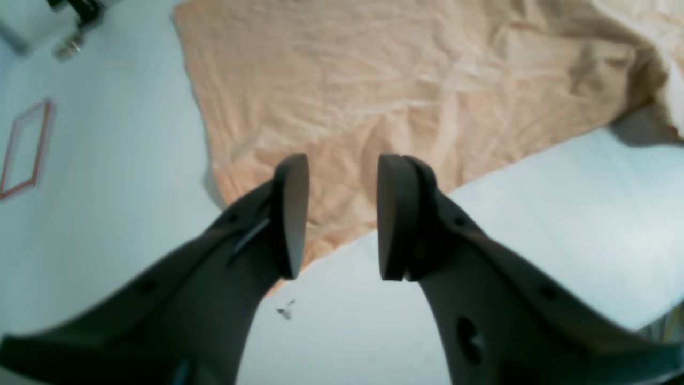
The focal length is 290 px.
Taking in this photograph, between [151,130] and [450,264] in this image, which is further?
[151,130]

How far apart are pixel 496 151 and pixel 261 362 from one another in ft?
0.909

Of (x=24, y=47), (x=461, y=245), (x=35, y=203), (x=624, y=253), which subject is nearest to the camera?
(x=461, y=245)

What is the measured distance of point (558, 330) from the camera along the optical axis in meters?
0.049

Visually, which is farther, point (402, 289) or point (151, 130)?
point (151, 130)

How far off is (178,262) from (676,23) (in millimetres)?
458

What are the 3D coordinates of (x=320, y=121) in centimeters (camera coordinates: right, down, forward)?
(-3.0, -8.1, 31.8)

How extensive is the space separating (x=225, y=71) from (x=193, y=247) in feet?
1.261

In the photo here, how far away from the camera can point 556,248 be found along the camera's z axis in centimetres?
22.9

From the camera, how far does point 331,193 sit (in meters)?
0.283

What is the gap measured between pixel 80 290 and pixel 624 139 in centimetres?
55.1

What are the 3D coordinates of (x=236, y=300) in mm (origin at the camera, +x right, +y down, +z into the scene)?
(-30, 28, 79)

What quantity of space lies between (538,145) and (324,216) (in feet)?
0.682

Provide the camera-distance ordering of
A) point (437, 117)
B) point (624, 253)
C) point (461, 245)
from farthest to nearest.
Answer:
point (437, 117) → point (624, 253) → point (461, 245)

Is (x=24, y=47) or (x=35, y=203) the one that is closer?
(x=35, y=203)

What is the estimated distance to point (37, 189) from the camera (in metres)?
0.384

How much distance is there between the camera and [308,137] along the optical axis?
1.017 ft

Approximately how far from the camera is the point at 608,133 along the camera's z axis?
0.257 meters

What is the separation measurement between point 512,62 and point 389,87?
0.424 feet

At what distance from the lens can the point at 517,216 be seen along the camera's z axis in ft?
0.801

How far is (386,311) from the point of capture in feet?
0.769

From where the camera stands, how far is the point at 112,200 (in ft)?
1.130

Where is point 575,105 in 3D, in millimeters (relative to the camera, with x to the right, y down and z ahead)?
(215, -85, 271)
